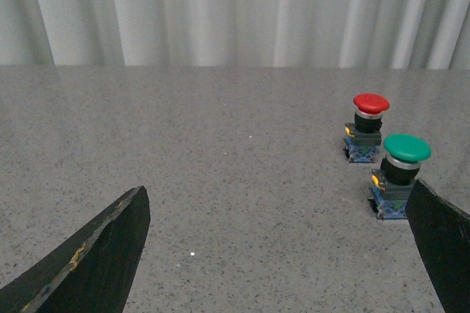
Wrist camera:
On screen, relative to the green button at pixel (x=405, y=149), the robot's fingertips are lower.
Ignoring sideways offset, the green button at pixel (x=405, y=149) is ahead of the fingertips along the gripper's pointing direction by 5.7 in.
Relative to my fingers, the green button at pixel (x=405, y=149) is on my right.
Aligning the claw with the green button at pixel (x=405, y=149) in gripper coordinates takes 5.1 in right and 3.2 in down.
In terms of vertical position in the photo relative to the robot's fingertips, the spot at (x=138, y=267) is further down.
